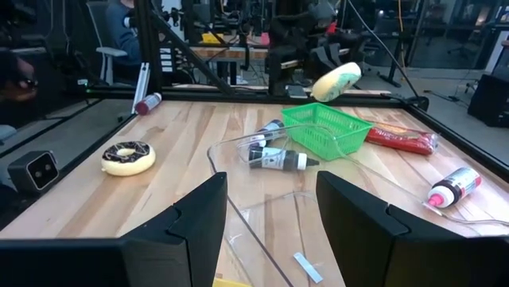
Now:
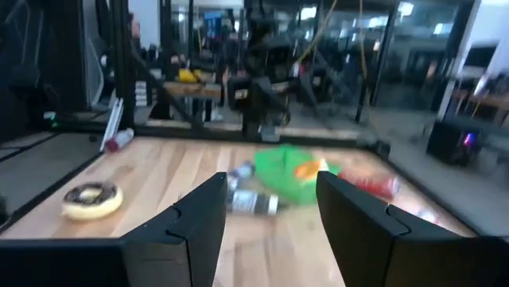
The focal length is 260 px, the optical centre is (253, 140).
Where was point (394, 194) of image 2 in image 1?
[432, 150]
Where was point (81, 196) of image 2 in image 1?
[118, 153]
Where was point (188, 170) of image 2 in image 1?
[215, 130]
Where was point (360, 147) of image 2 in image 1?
[393, 106]
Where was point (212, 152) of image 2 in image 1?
[239, 113]
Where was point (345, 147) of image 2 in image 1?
[377, 106]
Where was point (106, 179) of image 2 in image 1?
[139, 139]
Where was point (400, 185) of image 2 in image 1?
[438, 142]
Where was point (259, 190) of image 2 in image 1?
[288, 146]
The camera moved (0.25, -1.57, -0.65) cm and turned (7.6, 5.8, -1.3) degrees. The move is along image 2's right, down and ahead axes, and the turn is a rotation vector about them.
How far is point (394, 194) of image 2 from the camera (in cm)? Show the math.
Match in image 1: (432, 150)
Lens distortion: small
With the camera's turn undone = (432, 150) rotated by (-7.6, -5.8, 1.3) degrees = (397, 187)
Parallax in y = 187 - 194 = -7 px, too small to triangulate
Depth by eye: about 53.3 cm
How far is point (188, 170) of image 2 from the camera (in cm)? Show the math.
Match in image 1: (215, 130)
Lens distortion: small
With the camera's turn undone = (215, 130) rotated by (-7.6, -5.8, 1.3) degrees = (187, 164)
Parallax in y = 164 - 170 = -6 px, too small to triangulate
Depth by eye: about 58.3 cm
